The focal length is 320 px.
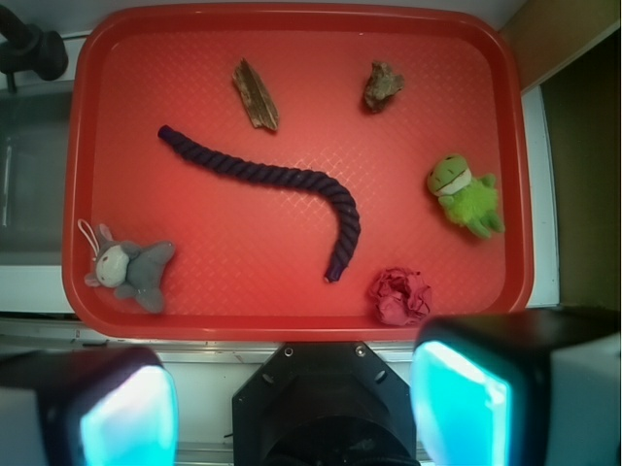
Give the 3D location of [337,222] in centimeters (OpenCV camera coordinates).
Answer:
(3.7, -1.3, 28.0)

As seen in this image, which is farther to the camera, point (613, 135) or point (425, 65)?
point (425, 65)

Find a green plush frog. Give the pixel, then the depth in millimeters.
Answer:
(466, 196), 267 millimeters

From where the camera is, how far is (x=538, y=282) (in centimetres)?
28.0

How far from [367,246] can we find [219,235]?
5.09 inches

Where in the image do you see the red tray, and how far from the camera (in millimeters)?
(292, 329), 260 millimeters

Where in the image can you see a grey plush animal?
(130, 268)

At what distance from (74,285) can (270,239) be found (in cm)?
17.0

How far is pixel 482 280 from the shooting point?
27.7cm

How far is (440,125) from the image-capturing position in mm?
289

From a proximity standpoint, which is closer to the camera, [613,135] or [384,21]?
[613,135]

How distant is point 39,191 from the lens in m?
0.281

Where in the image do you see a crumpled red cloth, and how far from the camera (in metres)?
(400, 296), 0.263 metres

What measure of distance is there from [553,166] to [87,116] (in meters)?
0.438

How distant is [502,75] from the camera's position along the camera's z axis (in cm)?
28.4

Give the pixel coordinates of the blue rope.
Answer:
[292, 180]

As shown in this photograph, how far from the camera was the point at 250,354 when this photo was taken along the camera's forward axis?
27.0cm

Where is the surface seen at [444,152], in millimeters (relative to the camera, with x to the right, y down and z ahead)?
(136, -77, 287)

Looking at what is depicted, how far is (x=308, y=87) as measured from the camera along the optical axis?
290 millimetres

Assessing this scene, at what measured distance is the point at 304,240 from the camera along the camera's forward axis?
27.8 cm

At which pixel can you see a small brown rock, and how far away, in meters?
[384,85], 0.265 meters
